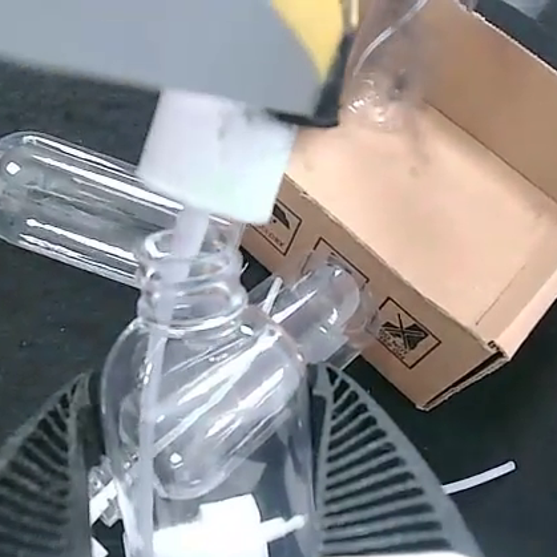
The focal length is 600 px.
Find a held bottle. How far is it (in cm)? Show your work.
Pixel: (56, 205)
Edge pixels: (33, 251), (71, 142)
Size in the image = sqrt((71 - 33)**2 + (251 - 142)**2) = 115 px
True size ~ 4.1 cm
Distance = focal length * true size / size in the image = 600 * 4.1 / 115 = 21.4 cm
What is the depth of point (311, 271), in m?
0.219
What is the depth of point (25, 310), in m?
0.219
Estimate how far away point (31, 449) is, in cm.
10.4
